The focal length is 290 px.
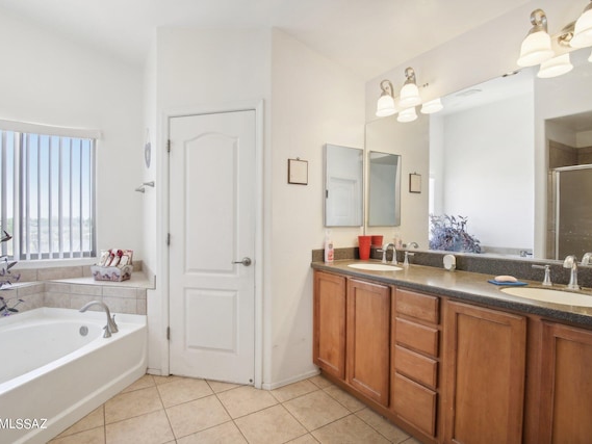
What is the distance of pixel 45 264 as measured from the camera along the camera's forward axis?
257 cm

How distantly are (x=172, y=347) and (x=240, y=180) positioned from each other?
1.41m

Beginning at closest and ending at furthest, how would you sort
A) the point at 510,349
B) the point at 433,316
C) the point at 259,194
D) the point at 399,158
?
the point at 510,349, the point at 433,316, the point at 259,194, the point at 399,158

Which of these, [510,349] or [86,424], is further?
[86,424]

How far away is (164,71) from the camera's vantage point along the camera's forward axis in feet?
7.37

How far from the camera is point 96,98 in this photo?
9.16ft

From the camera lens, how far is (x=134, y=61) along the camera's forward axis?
2885 mm

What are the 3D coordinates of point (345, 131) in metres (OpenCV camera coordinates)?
(0.43, -0.79, 2.58)

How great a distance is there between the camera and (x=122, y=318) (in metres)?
2.35

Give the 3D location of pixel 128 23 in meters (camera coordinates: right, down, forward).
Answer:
(-1.29, -1.53, 2.23)

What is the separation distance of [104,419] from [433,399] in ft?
6.27

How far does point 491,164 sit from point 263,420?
218 centimetres

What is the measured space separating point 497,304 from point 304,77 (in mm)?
1971

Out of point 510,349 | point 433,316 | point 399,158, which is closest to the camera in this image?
point 510,349

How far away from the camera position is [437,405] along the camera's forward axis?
1507 mm

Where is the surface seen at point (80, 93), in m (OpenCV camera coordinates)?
(-2.03, -1.22, 2.72)

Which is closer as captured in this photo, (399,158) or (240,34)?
(240,34)

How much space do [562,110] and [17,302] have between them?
3.96 m

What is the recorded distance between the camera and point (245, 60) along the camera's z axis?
85.1 inches

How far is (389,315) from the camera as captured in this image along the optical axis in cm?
177

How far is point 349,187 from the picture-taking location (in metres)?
2.59

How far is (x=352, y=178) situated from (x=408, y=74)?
2.95ft

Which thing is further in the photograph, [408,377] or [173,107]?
[173,107]
